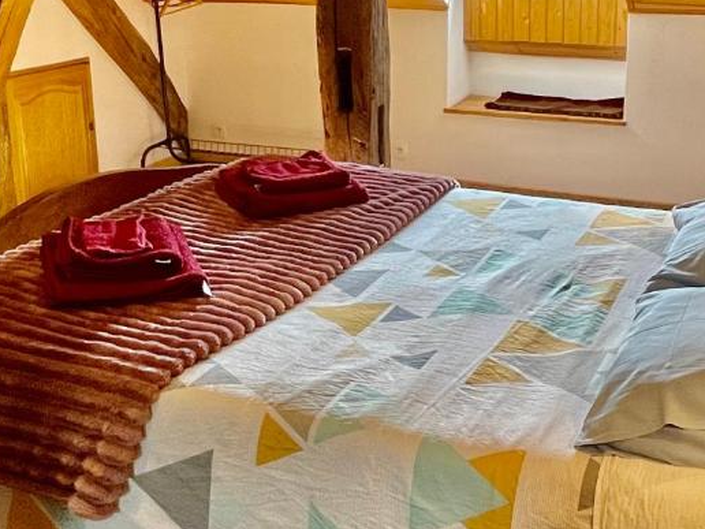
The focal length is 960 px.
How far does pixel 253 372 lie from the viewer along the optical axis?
1.91 meters

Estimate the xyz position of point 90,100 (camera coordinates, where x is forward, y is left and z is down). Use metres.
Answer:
(5.26, 1.41, -0.89)

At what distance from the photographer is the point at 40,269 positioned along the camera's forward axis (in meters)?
2.32

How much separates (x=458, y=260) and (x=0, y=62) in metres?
2.59

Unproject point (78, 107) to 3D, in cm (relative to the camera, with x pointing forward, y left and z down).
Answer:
(519, 145, -85)

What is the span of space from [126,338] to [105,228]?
1.42ft

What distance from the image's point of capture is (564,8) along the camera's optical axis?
16.8ft

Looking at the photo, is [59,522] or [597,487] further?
[59,522]

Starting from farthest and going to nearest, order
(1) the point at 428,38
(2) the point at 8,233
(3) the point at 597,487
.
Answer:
(1) the point at 428,38 → (2) the point at 8,233 → (3) the point at 597,487

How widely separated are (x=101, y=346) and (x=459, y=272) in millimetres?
881

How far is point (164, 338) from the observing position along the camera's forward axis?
1997 millimetres

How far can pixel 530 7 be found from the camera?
520 centimetres

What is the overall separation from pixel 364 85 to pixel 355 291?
134cm

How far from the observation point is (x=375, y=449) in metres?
1.71

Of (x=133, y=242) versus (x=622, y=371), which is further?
(x=133, y=242)

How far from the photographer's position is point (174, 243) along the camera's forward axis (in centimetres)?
233

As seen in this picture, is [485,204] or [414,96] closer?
[485,204]

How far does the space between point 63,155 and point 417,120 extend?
1918 mm

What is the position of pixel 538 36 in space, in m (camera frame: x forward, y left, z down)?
(5.26, -1.06, -1.29)

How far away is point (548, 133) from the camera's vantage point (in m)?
5.07

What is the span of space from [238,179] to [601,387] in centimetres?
143

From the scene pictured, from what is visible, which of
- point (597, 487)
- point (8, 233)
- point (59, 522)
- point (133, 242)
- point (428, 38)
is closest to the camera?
point (597, 487)

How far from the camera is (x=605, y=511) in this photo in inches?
61.1
